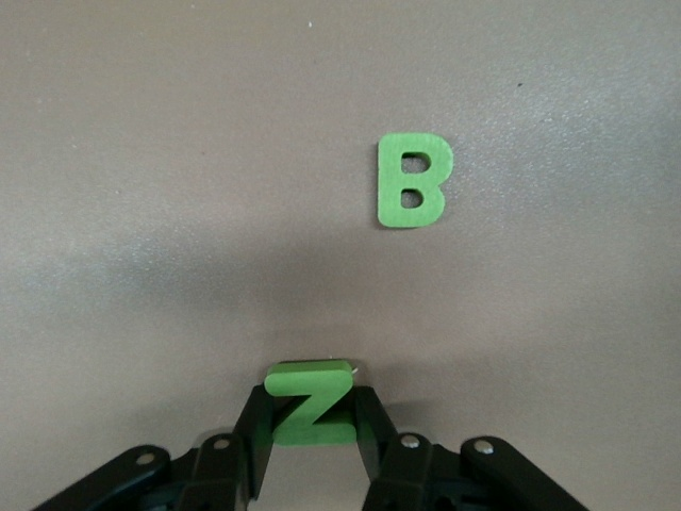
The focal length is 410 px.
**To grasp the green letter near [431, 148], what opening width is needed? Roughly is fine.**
2 centimetres

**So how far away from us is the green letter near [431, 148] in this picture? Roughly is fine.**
14 centimetres

